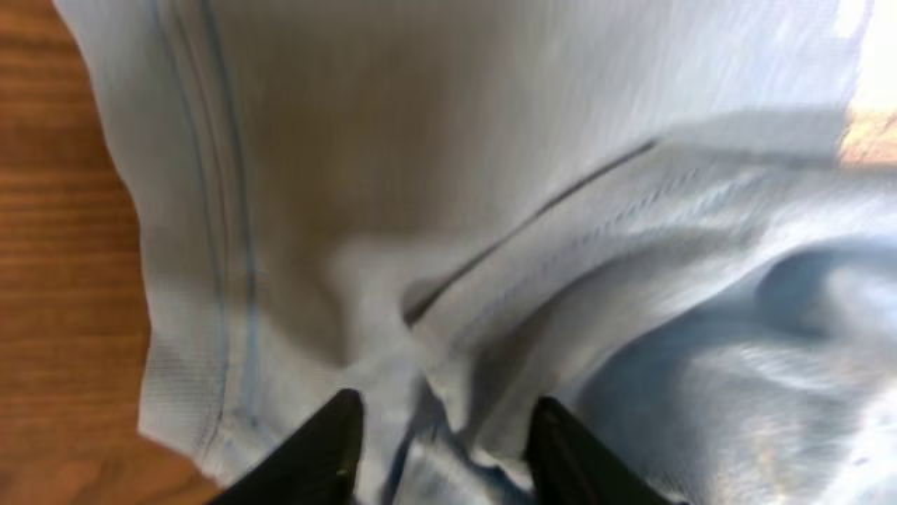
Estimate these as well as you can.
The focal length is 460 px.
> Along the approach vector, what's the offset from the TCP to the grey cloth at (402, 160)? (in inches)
1.0
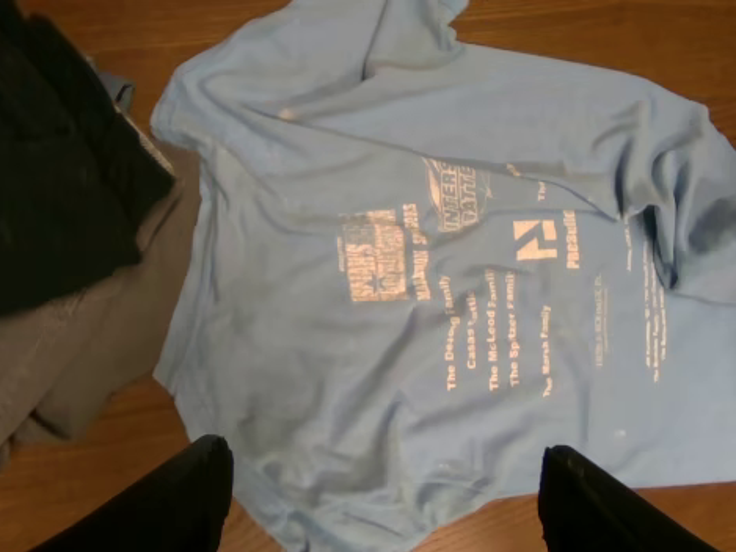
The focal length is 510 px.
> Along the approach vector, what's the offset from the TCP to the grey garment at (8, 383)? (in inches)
6.8
